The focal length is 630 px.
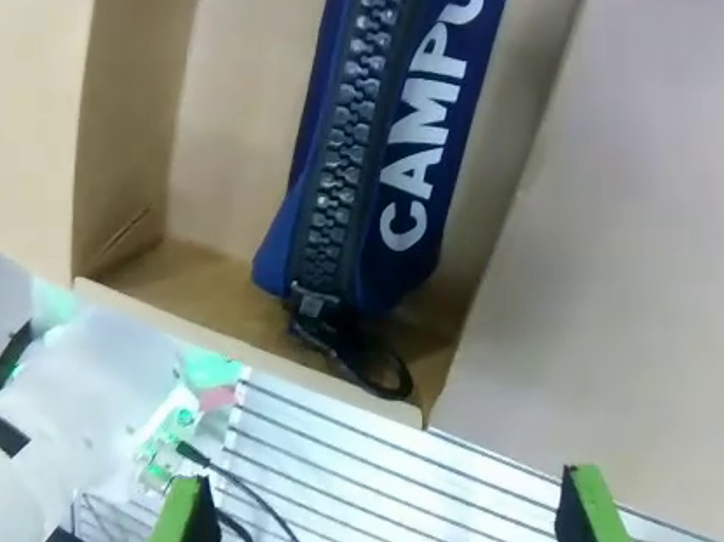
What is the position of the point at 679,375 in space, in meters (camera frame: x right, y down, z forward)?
(0.170, 0.053, 0.304)

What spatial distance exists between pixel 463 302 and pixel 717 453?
0.579ft

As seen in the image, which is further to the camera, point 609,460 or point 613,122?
point 609,460

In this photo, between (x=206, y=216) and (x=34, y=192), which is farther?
(x=206, y=216)

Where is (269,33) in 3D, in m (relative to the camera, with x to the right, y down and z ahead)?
(-0.045, -0.118, 0.296)

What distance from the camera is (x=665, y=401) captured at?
0.310 meters

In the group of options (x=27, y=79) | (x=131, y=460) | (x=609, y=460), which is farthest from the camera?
(x=131, y=460)

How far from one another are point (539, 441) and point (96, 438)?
336 millimetres

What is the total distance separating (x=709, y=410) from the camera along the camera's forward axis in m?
0.305

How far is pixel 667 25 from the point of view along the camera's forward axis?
24.9 centimetres

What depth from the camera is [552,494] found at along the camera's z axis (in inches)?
20.14

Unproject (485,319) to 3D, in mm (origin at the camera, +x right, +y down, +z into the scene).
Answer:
(65, 25, 323)

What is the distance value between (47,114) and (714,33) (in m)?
0.303

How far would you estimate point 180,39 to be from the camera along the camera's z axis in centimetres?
29.7

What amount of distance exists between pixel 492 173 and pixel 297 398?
0.317 m

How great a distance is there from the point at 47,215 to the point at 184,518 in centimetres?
19.5

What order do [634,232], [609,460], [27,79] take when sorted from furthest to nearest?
[609,460]
[634,232]
[27,79]

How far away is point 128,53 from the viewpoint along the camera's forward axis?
0.262 metres

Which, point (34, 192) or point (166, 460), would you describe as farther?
point (166, 460)

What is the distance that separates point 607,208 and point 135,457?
42.2cm

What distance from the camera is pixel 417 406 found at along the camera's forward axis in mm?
253

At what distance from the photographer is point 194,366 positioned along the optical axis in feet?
1.788

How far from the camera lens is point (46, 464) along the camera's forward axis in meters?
0.404
